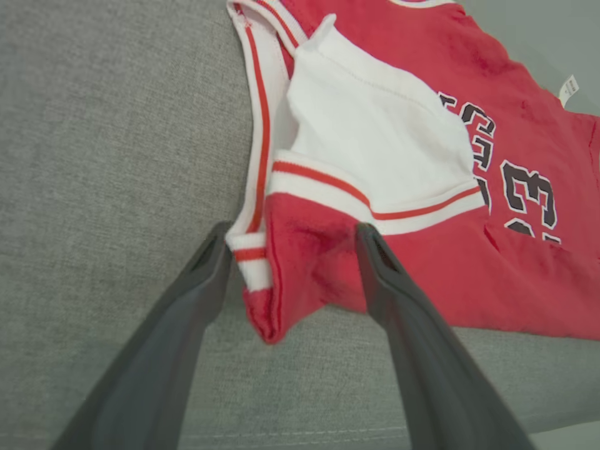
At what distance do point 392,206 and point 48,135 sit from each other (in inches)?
6.15

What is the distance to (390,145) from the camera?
0.172 m

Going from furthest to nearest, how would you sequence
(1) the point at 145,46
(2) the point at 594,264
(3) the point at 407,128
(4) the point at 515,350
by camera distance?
1. (2) the point at 594,264
2. (4) the point at 515,350
3. (3) the point at 407,128
4. (1) the point at 145,46

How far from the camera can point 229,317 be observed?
12.9 cm

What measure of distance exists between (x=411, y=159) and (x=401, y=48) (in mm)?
88

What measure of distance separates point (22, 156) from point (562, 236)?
1.179ft

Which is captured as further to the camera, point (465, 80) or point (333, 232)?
point (465, 80)

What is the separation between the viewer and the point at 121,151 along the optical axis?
117 millimetres

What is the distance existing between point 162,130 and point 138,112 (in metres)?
0.012

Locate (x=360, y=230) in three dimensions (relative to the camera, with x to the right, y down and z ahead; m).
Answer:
(0.020, 0.002, 0.100)

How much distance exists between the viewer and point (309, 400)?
142mm

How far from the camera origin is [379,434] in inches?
6.25

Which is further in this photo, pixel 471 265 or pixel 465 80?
pixel 465 80

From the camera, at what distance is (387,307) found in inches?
3.22

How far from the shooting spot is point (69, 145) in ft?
0.355

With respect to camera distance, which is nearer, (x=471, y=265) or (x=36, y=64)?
(x=36, y=64)

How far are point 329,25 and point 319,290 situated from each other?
146 mm

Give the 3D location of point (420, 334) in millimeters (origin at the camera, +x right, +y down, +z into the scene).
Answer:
(27, 24, 69)

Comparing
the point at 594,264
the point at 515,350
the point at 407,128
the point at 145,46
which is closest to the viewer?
the point at 145,46

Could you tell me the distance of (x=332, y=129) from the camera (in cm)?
14.8

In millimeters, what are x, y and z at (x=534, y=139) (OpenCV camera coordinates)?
(209, -76, 272)

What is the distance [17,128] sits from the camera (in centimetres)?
10.1

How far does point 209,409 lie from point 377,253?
0.304 ft
